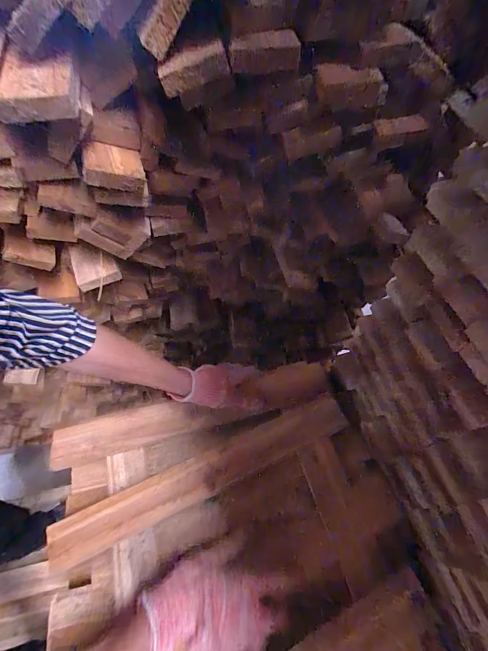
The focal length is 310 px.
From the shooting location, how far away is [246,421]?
538 millimetres

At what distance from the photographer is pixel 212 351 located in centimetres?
76.1

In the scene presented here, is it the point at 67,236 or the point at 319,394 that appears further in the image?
the point at 319,394

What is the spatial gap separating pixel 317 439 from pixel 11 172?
555mm

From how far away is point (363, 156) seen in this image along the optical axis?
396mm

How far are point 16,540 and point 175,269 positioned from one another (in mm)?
738

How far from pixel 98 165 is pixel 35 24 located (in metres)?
0.11

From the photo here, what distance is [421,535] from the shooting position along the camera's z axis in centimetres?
42.1

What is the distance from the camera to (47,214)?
423 millimetres

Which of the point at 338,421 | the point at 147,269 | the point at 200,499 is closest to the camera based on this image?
the point at 200,499

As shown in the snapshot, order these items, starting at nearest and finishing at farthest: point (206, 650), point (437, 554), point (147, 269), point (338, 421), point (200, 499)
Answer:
1. point (206, 650)
2. point (437, 554)
3. point (200, 499)
4. point (338, 421)
5. point (147, 269)

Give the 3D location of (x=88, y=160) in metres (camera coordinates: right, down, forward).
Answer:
(-0.163, -0.173, 0.329)

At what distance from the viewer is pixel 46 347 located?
0.32 m

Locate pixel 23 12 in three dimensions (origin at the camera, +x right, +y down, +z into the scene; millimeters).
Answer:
(-178, -252, 253)

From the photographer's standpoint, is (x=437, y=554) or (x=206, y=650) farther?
(x=437, y=554)

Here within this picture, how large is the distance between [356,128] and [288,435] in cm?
45.3

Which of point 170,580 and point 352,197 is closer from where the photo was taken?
point 170,580

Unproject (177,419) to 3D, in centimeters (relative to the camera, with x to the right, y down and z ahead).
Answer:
(-11.4, 16.2, 54.1)

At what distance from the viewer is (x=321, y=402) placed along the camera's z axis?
1.817 feet

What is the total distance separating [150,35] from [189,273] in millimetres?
384

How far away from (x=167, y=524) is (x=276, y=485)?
6.95 inches

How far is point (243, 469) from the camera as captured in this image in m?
0.50

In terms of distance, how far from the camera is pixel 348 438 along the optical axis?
0.52 meters
